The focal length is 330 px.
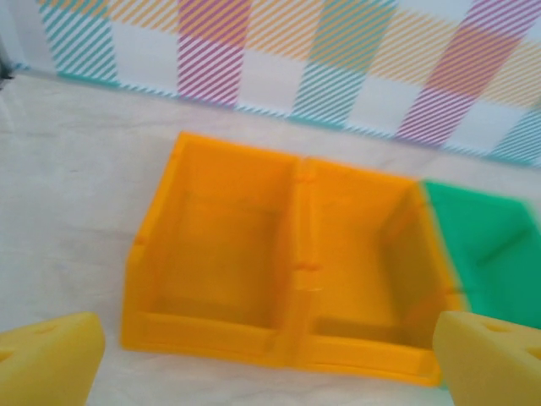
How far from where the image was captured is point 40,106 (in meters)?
0.407

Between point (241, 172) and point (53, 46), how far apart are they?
0.345 m

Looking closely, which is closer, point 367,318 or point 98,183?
point 367,318

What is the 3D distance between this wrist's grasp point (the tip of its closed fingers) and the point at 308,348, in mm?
161

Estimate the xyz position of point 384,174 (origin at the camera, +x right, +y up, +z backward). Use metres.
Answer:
(0.117, 0.029, -0.326)

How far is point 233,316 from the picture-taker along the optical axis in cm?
28.2

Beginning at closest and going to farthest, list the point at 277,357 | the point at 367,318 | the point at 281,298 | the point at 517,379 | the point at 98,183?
the point at 517,379 → the point at 277,357 → the point at 281,298 → the point at 367,318 → the point at 98,183

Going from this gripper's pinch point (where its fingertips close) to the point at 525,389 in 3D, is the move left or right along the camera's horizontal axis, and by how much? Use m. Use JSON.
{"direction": "right", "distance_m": 0.048}

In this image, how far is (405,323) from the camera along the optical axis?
293 millimetres

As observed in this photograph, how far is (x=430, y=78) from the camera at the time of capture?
1.537 ft

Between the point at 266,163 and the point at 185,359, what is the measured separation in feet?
0.596

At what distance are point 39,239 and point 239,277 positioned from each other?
0.601 ft

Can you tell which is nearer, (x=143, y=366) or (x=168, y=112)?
(x=143, y=366)

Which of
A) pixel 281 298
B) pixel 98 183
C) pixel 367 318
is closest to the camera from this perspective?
pixel 281 298

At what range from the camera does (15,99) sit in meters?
0.405

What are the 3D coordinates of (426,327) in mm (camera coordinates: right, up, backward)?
(129, -99, -264)

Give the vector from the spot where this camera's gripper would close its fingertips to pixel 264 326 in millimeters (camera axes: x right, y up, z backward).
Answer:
(-2, -69, -189)

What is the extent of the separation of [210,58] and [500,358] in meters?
0.468

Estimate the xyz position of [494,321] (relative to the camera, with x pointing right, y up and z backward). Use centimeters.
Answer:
(5.7, -2.9, -8.2)

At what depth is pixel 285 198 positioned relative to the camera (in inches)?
12.75

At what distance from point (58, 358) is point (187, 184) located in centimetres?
27.4

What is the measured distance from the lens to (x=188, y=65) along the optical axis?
0.462 metres

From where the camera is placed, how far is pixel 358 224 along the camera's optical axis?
37.0 centimetres

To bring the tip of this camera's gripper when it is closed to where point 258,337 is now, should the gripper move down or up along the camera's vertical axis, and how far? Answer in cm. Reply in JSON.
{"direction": "down", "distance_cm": 5.9}

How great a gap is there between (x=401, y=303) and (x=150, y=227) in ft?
0.756

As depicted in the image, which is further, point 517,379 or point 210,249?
point 210,249

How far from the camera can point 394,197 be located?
338mm
